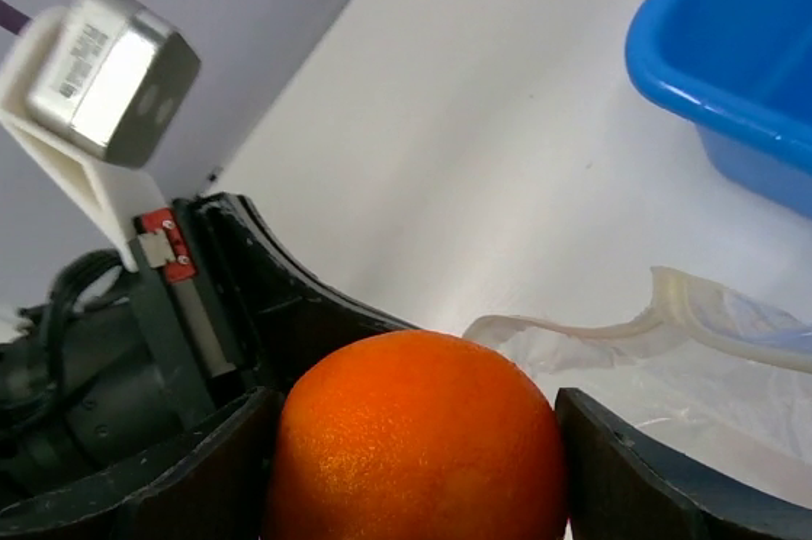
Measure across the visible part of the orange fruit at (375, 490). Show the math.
Real size ≈ 6.4 cm
Edges: (272, 473), (566, 524)
Size in pixels = √((566 − 272)² + (524 − 473)²) = 298 px
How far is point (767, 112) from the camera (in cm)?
24.5
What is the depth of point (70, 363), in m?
0.168
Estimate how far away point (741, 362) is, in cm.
32.9
